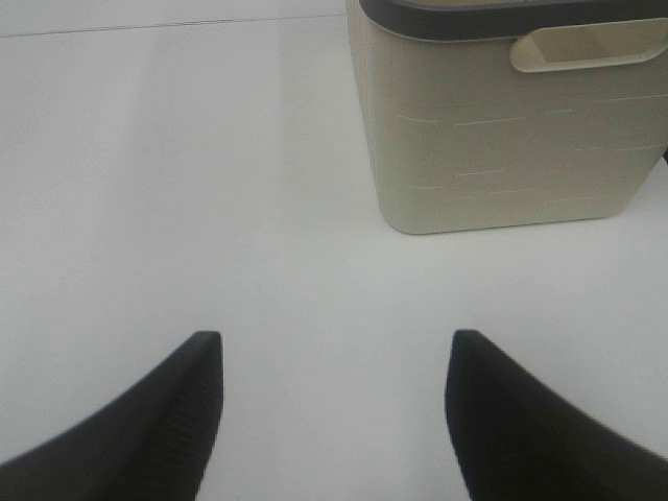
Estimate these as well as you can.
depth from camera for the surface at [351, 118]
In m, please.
0.56m
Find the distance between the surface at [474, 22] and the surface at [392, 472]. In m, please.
0.27m
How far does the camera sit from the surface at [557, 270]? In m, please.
0.43m
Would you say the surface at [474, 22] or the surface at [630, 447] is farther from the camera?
the surface at [474, 22]
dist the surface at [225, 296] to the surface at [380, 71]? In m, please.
0.22m
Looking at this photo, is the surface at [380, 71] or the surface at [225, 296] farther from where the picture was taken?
the surface at [225, 296]
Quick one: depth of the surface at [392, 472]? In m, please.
0.33m
